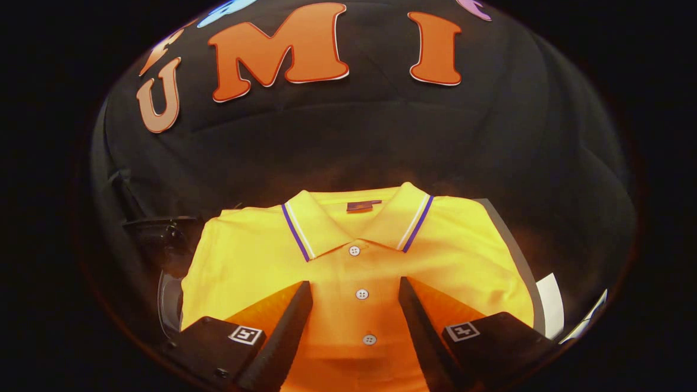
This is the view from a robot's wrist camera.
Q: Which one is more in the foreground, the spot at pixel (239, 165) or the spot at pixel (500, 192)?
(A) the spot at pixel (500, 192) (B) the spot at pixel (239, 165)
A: (B)
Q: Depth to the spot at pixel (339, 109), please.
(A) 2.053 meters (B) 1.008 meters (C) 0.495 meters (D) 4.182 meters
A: (C)
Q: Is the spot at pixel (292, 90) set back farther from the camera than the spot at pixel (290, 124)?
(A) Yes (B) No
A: (B)
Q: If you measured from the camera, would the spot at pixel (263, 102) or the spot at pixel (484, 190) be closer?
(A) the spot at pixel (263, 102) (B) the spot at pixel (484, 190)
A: (A)
